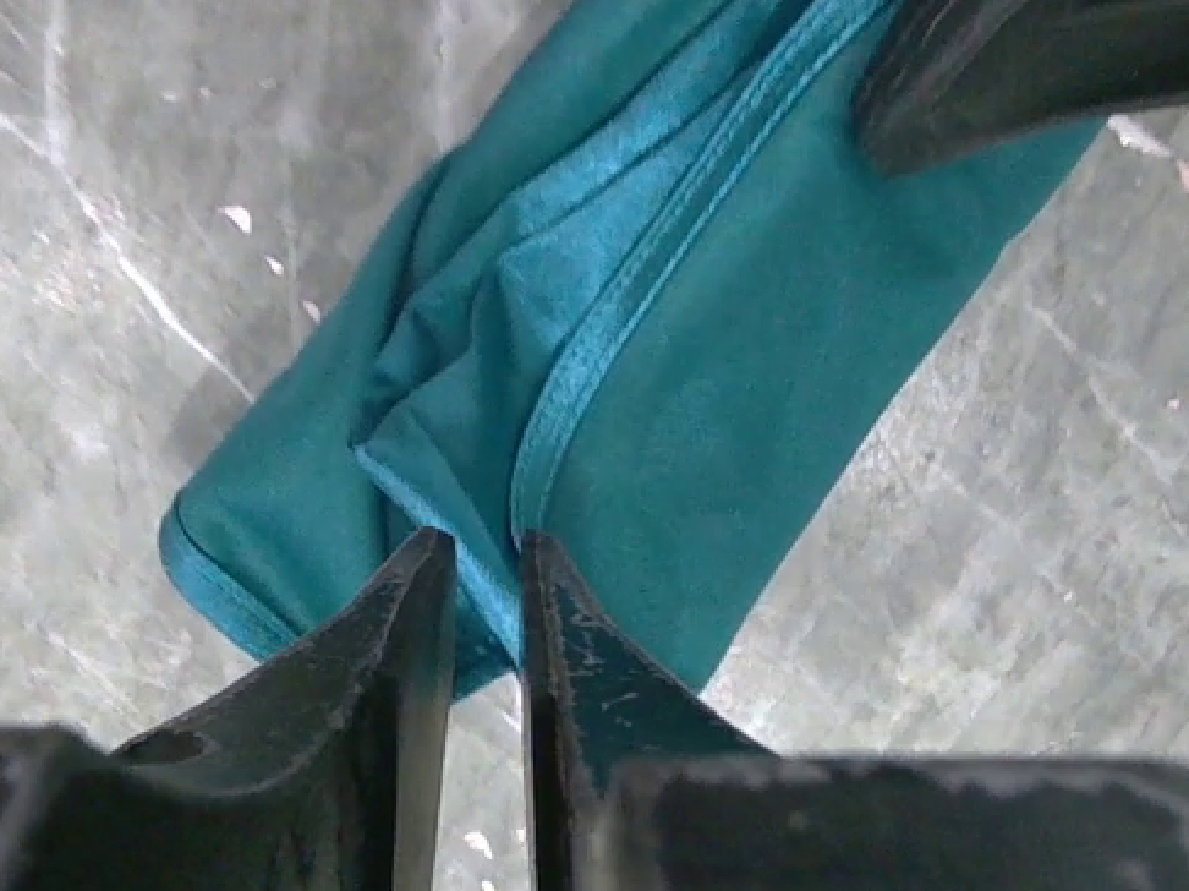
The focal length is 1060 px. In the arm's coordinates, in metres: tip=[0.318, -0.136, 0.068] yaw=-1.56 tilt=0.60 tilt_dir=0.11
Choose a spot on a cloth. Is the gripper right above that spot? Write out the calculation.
Cloth: pixel (642, 314)
Going straight down, the gripper lands at: (507, 471)
Error right in the picture ≈ 0.022 m
Error up in the picture ≈ 0.026 m
Picture right, in the arm's axes = (cos(yaw), sin(yaw)) = (cos(-1.56), sin(-1.56)) = (0.011, -1.000)
Picture up, in the arm's axes = (-sin(yaw), cos(yaw)) = (1.000, 0.011)
Move = error right × picture right + error up × picture up = 0.022 × (0.011, -1.000) + 0.026 × (1.000, 0.011) = (0.026, -0.022) m
New position = tip + move = (0.318, -0.136) + (0.026, -0.022) = (0.344, -0.158) m
Length of the move = √(0.026² + (-0.022)²) = 0.034 m
Lined up (within 0.02 m)? 0.034 ≥ 0.02, so no
